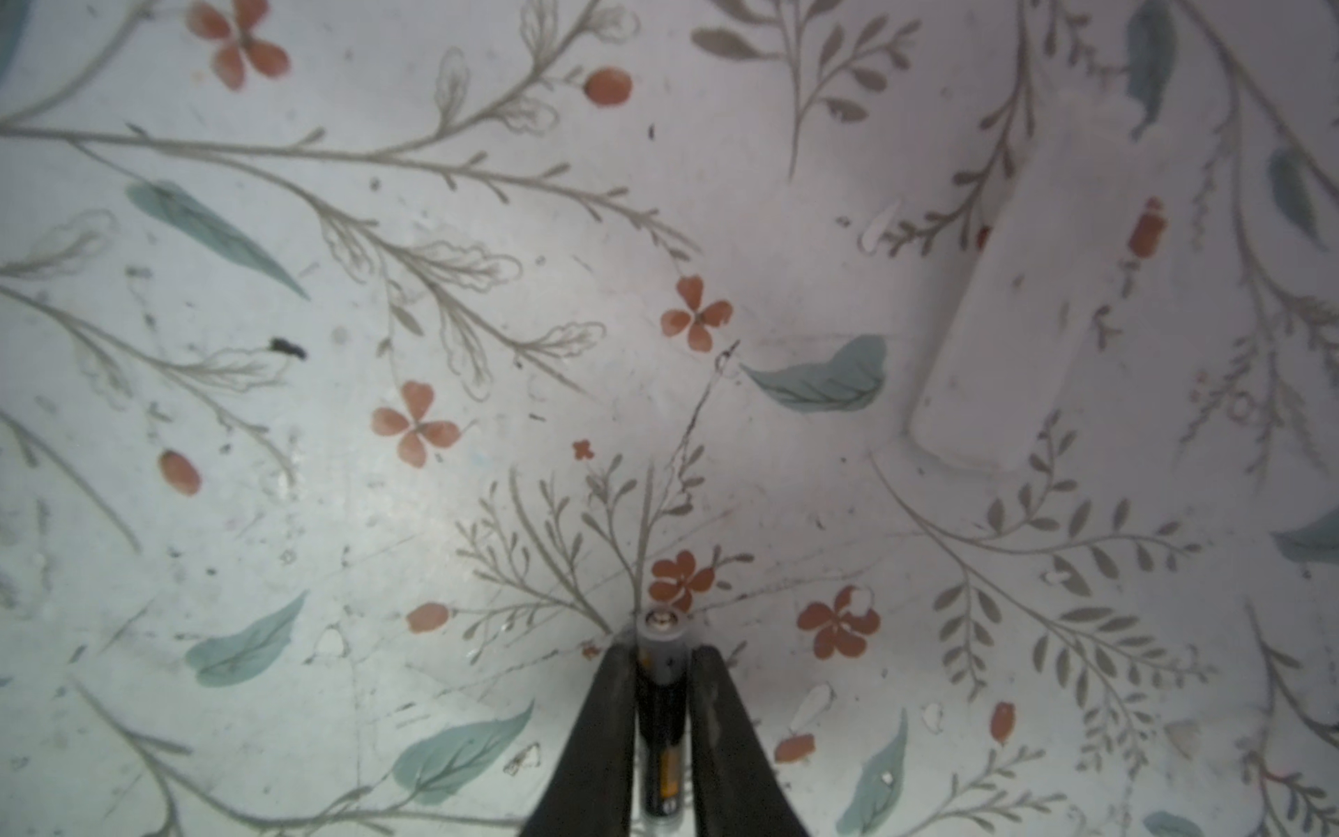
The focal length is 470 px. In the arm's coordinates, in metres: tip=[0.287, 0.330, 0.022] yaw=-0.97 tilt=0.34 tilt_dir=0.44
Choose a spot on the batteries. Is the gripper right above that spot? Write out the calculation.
Batteries: pixel (661, 713)
Spot straight below the gripper: (659, 674)
Offset right in the image ≈ 0.000 m
Offset up in the image ≈ -0.005 m
Image right, in the arm's axes = (cos(yaw), sin(yaw)) = (cos(-0.97), sin(-0.97)) = (0.565, -0.825)
Image up, in the arm's axes = (-sin(yaw), cos(yaw)) = (0.825, 0.565)
Move = offset right × image right + offset up × image up = 0.000 × (0.565, -0.825) + (-0.005) × (0.825, 0.565) = (-0.004, -0.003) m
New position = tip + move = (0.287, 0.330) + (-0.004, -0.003) = (0.283, 0.327) m
Distance to move = √((-0.004)² + (-0.003)²) = 0.005 m
Lined up (within 0.02 m)? 0.005 < 0.02, so yes
